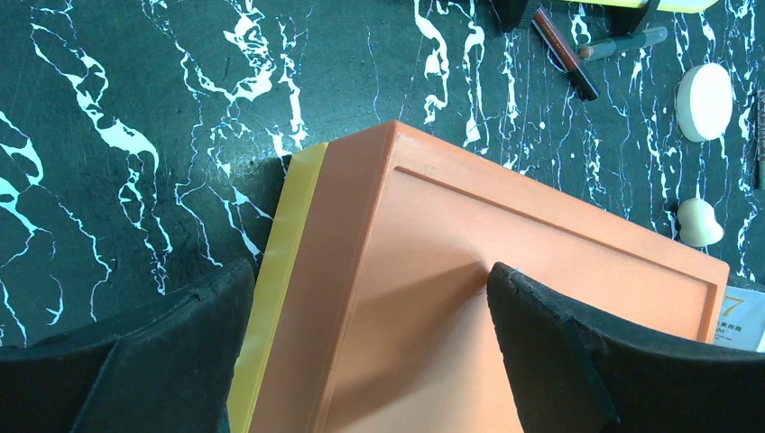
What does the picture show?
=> Two dark gripper fingers reach toward a peach and yellow box on a dark, marble-patterned surface, with pencil-like sticks, a white round item and a small pale heart-shaped item nearby.
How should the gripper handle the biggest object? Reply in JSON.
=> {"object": "peach and yellow box", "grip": "one finger on each side of an edge or across opposite sides, if they fit", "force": "gentle but firm", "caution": "the surface looks smooth and may slip"}
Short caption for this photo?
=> Gripper over a peach-coloured box
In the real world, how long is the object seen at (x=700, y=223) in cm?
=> 5.4 centimetres
